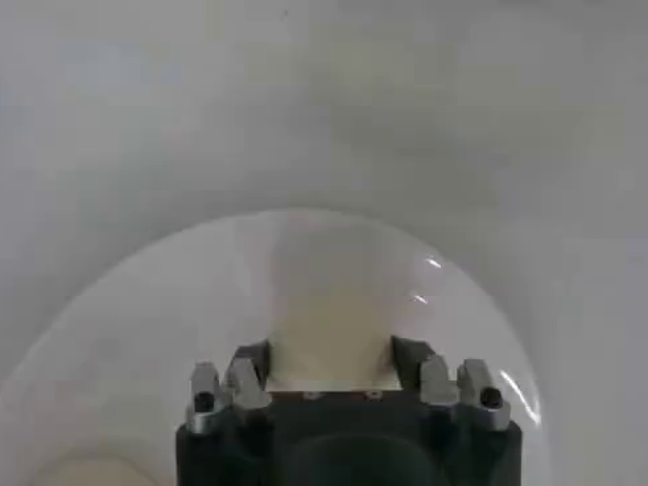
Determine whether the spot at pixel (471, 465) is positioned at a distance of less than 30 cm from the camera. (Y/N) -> Y
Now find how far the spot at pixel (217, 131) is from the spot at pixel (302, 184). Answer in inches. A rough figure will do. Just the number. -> 2
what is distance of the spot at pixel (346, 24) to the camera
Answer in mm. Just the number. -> 247
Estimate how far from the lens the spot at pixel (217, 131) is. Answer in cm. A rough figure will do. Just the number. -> 23
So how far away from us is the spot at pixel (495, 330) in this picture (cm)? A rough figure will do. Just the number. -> 26
